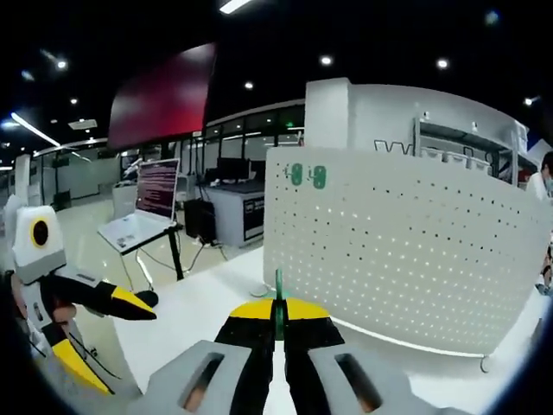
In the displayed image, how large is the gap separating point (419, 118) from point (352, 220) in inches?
79.55

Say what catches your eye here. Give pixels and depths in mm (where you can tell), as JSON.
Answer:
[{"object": "hook assembly", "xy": [278, 294]}, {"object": "perforated board", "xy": [415, 242], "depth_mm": 241}]

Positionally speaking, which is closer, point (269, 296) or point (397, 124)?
point (269, 296)

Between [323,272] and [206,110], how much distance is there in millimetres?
533

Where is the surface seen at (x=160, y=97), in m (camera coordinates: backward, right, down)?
(-0.435, -0.413, -0.404)

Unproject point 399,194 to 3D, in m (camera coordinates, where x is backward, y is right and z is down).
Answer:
(-0.249, 0.194, -0.030)

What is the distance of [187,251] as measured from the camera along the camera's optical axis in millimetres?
2170

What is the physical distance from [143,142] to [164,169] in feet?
0.504

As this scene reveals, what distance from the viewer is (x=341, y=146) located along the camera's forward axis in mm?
2327

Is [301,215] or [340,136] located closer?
[301,215]

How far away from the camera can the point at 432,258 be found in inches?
8.68

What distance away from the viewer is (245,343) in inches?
2.26

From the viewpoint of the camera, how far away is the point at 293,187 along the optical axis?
379 mm

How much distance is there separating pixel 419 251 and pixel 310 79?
138.32 inches

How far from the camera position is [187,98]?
431 millimetres

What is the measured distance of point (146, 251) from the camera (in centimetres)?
198.5

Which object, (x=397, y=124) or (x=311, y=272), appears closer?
(x=311, y=272)

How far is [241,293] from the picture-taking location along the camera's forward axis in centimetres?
45.8
